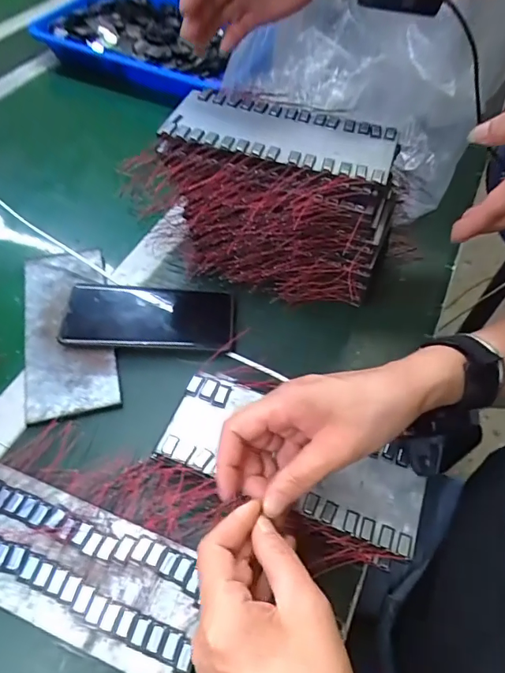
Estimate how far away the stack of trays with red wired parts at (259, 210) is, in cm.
47.5
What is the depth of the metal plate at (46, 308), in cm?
46.6
